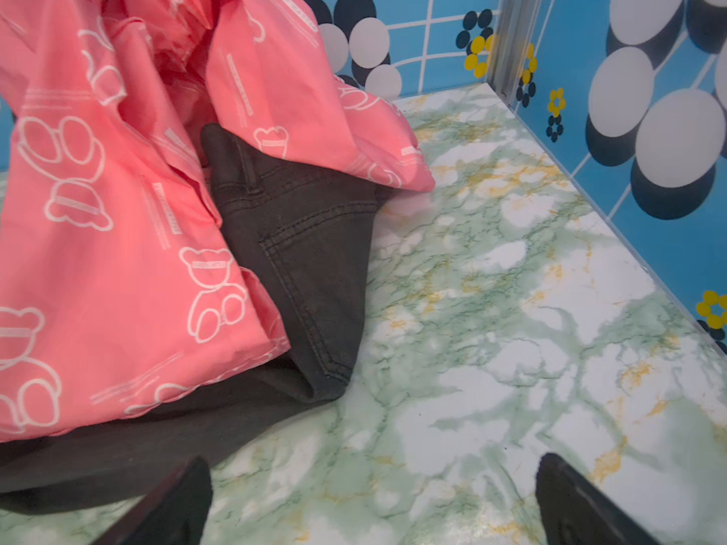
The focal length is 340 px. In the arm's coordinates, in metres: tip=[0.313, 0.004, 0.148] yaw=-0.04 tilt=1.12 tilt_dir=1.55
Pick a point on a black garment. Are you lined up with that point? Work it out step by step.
Black garment: at (296, 209)
Spot straight below the gripper: (375, 515)
Error right in the picture ≈ -0.054 m
Error up in the picture ≈ 0.181 m
Picture right, in the arm's axes = (cos(yaw), sin(yaw)) = (cos(-0.04), sin(-0.04)) = (0.999, -0.040)
Picture up, in the arm's axes = (-sin(yaw), cos(yaw)) = (0.040, 0.999)
Move = error right · picture right + error up · picture up = -0.054 · (0.999, -0.040) + 0.181 · (0.040, 0.999) = (-0.047, 0.183) m
New position = tip + move = (0.313, 0.004) + (-0.047, 0.183) = (0.266, 0.187) m
Length of the move = √((-0.047)² + 0.183²) = 0.189 m
Lined up (within 0.02 m)? 0.189 ≥ 0.02, so no
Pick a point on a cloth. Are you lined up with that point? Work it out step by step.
Cloth: at (122, 314)
Spot straight below the gripper: (375, 515)
Error right in the picture ≈ -0.145 m
Error up in the picture ≈ 0.089 m
Picture right, in the arm's axes = (cos(yaw), sin(yaw)) = (cos(-0.04), sin(-0.04)) = (0.999, -0.040)
Picture up, in the arm's axes = (-sin(yaw), cos(yaw)) = (0.040, 0.999)
Move = error right · picture right + error up · picture up = -0.145 · (0.999, -0.040) + 0.089 · (0.040, 0.999) = (-0.141, 0.095) m
New position = tip + move = (0.313, 0.004) + (-0.141, 0.095) = (0.172, 0.099) m
Length of the move = √((-0.141)² + 0.095²) = 0.170 m
Lined up (within 0.02 m)? 0.170 ≥ 0.02, so no
